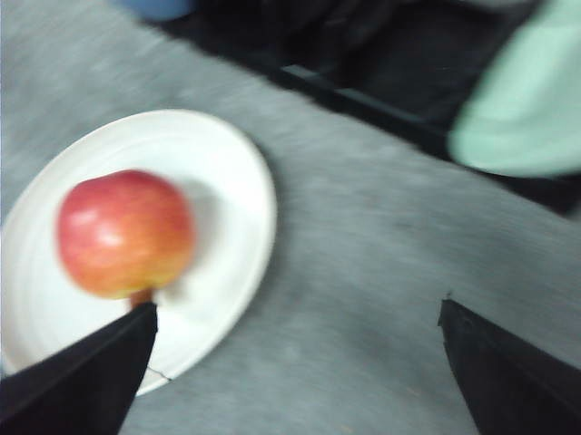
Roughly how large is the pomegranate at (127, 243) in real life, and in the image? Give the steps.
True size ≈ 6.8 cm
Edge pixels: (108, 175), (140, 290)
Apparent size = √((140 - 108)² + (290 - 175)²) = 119 px
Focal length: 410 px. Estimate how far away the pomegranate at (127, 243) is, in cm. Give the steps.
Distance = focal length · true size / apparent size = 410 · 6.8 / 119 = 23.4 cm
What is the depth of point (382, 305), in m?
0.240
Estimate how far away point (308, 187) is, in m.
0.283
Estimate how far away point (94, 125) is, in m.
0.354
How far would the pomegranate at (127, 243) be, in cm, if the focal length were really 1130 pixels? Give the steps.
Distance = focal length · true size / apparent size = 1130 · 6.8 / 119 = 64.6 cm
